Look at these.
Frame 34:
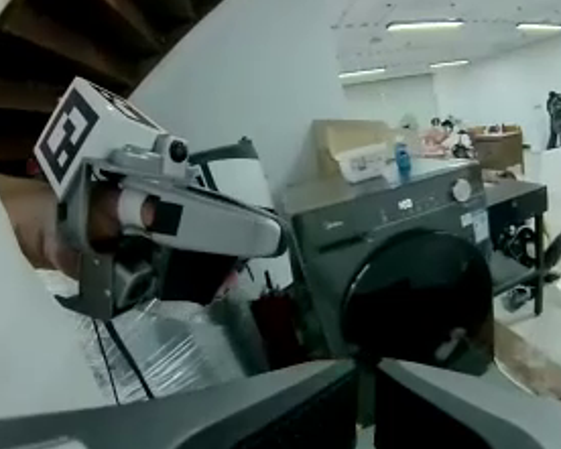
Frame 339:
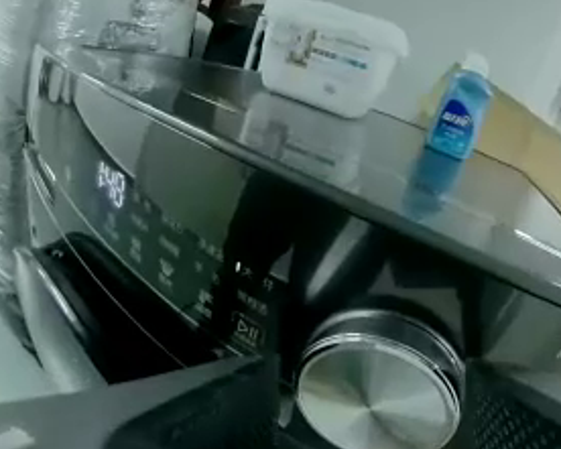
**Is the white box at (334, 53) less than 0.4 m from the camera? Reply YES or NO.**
YES.

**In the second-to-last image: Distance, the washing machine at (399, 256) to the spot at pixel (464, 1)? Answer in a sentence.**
I'd say 4.44 m.

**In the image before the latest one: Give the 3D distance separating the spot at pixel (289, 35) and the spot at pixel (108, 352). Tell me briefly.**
About 2.05 m apart.

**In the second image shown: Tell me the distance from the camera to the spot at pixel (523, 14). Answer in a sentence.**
It's 0.92 m away.

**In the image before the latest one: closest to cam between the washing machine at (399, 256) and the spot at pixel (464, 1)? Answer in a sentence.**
The washing machine at (399, 256) is nearer.

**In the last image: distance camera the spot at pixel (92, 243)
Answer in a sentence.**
It's roughly 0.21 m from the lens.

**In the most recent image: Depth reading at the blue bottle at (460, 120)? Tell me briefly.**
Looks like 0.27 m.

